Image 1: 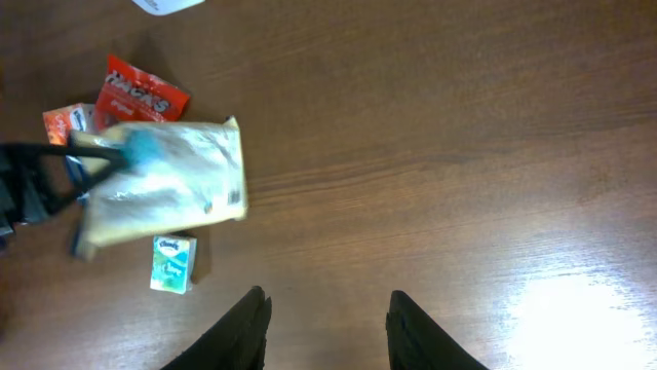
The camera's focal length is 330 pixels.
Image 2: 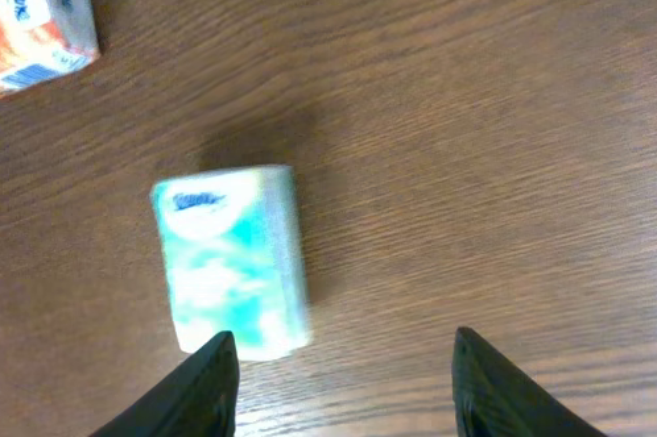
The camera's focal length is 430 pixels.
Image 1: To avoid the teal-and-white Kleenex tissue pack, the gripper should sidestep right.
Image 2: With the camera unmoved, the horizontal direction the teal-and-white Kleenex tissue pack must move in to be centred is right.
